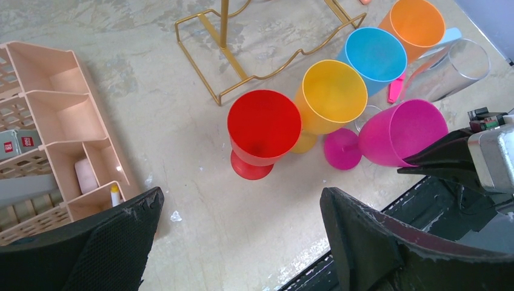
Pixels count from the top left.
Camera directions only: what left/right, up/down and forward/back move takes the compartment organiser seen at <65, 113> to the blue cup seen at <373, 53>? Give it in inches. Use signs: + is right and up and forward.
(18.4, 3.3, -1.0)
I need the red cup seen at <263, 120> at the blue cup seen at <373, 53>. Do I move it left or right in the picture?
right
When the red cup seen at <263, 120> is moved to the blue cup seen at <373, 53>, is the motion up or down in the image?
up
